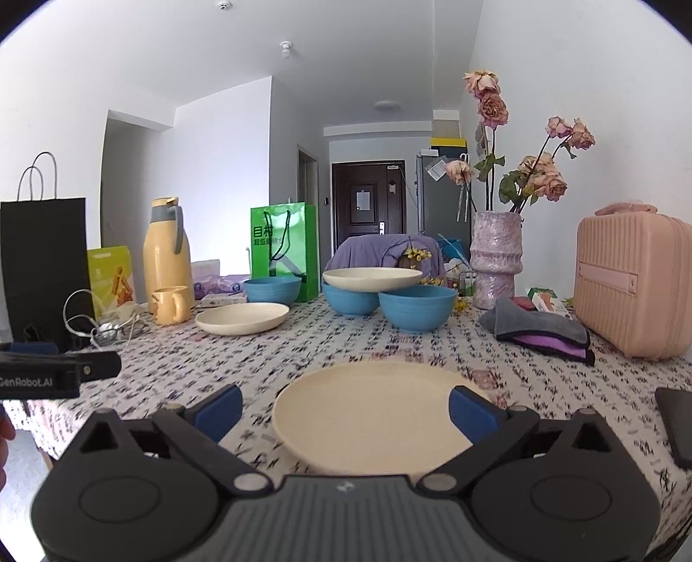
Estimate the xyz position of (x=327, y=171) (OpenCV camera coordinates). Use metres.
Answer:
(-0.304, -2.189, 4.669)

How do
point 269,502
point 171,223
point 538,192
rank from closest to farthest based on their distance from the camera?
point 269,502, point 538,192, point 171,223

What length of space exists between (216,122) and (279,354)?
11.173ft

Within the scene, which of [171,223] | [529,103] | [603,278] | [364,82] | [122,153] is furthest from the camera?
[122,153]

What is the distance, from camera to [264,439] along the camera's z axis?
26.1 cm

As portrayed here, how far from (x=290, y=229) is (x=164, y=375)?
53.8 centimetres

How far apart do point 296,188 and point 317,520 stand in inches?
154.37

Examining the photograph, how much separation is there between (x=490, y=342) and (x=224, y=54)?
310.2 cm

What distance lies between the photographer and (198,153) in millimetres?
2937

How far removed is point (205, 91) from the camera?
2679 millimetres

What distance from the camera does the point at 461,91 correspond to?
8.672 feet

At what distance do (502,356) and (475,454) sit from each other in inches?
16.43

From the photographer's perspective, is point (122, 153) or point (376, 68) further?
point (122, 153)

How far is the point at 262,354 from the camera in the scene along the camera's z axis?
1.548 feet

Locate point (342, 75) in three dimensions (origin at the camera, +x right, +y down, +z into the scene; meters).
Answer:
(-0.050, -2.450, 2.679)

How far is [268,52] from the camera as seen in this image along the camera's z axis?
2117mm

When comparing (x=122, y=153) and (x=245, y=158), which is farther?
(x=122, y=153)

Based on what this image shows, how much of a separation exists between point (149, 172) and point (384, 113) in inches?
123.51

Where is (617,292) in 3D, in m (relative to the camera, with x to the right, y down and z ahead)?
(0.440, -0.031, 0.385)

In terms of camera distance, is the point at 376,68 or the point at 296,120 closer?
the point at 376,68

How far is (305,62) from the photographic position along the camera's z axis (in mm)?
2357

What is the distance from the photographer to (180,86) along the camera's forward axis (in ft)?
7.974

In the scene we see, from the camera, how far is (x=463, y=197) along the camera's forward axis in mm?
2937
